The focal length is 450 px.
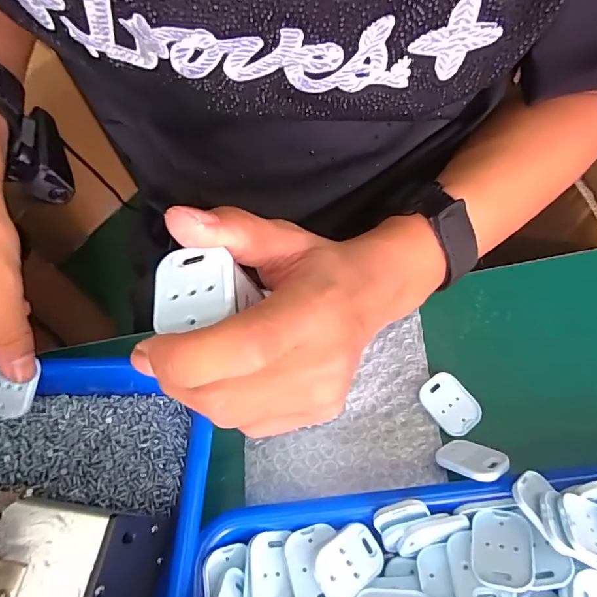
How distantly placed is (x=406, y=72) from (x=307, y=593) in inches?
10.48

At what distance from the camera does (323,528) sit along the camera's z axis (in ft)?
0.785

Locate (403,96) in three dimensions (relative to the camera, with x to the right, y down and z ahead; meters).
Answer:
(0.056, -0.103, 0.235)

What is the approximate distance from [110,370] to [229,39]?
212mm

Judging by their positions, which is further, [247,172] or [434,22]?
[247,172]

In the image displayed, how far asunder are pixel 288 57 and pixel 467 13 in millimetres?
79

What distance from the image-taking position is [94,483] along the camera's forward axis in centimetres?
27.6

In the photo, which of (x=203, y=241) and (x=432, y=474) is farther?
(x=432, y=474)

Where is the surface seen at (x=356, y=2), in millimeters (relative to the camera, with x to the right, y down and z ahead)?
(24, -115, 182)

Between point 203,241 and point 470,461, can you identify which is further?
point 470,461

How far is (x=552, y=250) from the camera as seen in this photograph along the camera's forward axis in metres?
0.395

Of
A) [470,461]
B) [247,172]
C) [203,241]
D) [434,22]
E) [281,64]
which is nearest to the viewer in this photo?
[203,241]

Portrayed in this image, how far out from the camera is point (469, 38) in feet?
0.673

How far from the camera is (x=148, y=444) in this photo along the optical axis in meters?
0.286

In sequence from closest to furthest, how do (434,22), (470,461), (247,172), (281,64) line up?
1. (434,22)
2. (281,64)
3. (470,461)
4. (247,172)

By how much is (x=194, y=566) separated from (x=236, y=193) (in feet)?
0.770

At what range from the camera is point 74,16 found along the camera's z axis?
22.6 centimetres

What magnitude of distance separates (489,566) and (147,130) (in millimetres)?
332

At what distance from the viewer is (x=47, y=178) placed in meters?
0.331

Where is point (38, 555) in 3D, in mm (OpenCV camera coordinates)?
(-109, 109, 191)

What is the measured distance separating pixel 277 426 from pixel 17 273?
18.0 cm

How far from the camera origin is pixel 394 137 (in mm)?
294

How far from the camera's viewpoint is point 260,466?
275 millimetres
